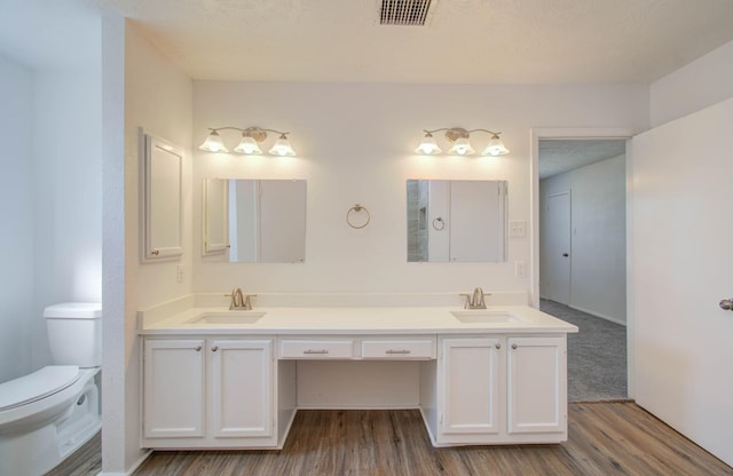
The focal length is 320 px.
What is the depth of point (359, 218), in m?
2.396
